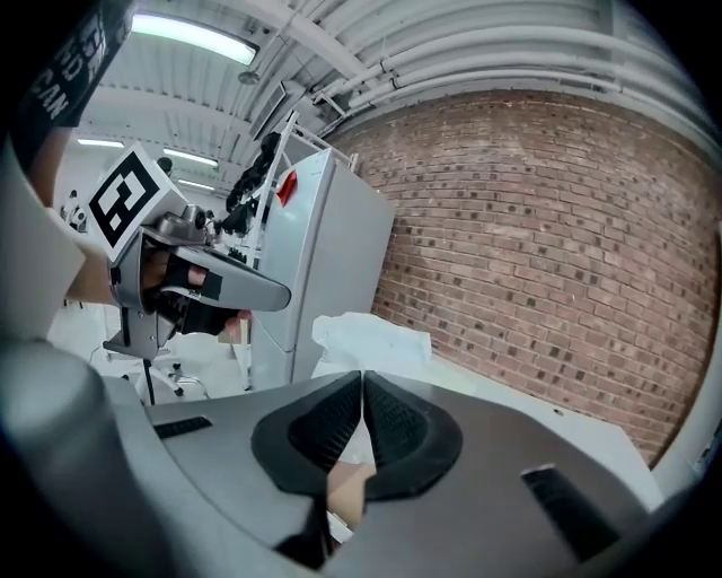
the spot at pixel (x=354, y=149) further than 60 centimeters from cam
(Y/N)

Y.

